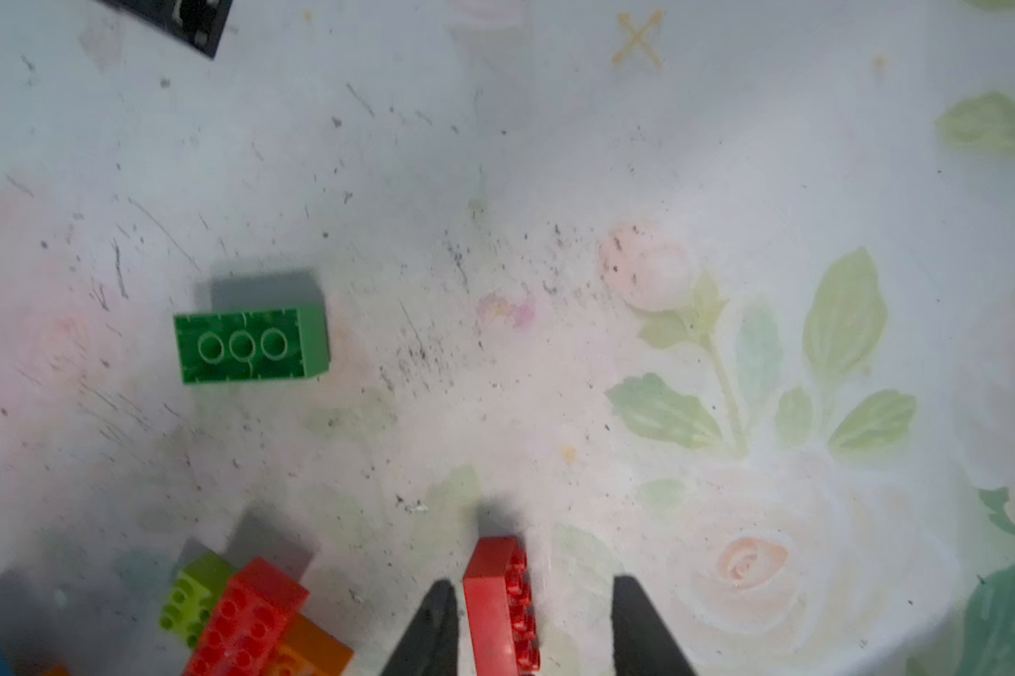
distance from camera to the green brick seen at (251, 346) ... 23.1 cm
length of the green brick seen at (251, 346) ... 7.3 cm
